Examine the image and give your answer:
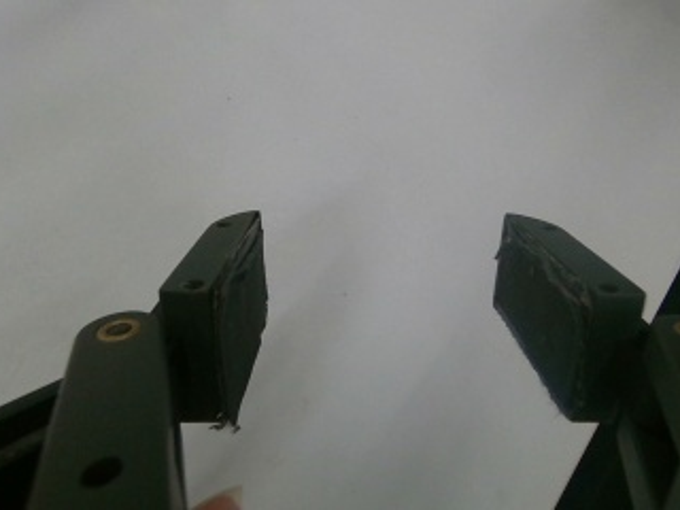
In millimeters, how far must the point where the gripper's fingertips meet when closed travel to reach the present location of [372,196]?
70

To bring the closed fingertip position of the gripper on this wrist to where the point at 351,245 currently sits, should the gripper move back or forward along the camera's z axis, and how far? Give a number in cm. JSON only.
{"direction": "forward", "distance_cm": 6.0}

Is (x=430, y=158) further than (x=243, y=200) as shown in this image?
Yes

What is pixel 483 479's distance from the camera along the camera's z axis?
15.2cm

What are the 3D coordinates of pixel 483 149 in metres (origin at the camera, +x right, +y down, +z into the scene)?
(0.060, -0.044, 0.192)

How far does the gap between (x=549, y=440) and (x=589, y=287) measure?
0.11 meters

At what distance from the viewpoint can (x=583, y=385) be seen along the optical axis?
0.262 feet

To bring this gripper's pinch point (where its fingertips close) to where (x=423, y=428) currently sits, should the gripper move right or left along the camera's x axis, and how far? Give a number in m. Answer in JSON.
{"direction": "right", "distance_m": 0.020}

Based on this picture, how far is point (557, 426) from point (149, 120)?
0.18 m

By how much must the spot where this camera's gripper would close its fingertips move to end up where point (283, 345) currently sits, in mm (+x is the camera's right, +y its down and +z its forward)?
(-26, 34, 45)

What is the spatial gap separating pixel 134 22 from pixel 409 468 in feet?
0.62

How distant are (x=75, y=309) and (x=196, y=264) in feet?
0.27

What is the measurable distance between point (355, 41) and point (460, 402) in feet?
0.49

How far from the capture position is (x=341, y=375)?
6.02 inches

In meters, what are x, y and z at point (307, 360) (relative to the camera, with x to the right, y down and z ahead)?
(-0.011, 0.035, 0.152)

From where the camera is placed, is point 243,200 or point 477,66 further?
point 477,66

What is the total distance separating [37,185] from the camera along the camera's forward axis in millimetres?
153

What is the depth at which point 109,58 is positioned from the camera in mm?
171

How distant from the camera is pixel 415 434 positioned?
0.498ft

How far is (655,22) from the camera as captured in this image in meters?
0.24

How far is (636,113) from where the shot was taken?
0.22 metres

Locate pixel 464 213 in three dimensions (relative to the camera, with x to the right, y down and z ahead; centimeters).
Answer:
(4.9, -1.6, 18.1)

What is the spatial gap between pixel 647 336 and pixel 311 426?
0.10 m

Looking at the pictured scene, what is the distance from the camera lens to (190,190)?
16.2 centimetres

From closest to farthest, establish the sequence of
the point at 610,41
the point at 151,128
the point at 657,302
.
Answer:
the point at 151,128, the point at 657,302, the point at 610,41

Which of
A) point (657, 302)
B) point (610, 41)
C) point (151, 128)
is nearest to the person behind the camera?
point (151, 128)

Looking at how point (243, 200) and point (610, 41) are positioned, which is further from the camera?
point (610, 41)
